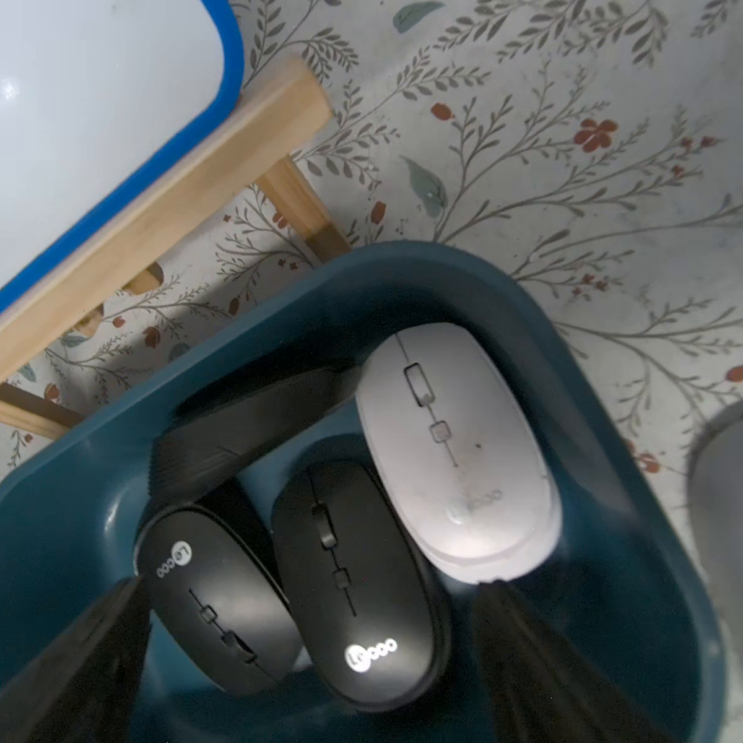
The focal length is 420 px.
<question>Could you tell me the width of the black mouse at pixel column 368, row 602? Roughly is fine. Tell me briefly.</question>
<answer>Approximately 0.06 metres.</answer>
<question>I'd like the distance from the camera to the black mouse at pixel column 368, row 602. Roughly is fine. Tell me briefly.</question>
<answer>Roughly 0.16 metres from the viewpoint.</answer>
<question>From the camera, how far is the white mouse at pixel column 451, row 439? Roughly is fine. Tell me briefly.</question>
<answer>Roughly 0.16 metres from the viewpoint.</answer>
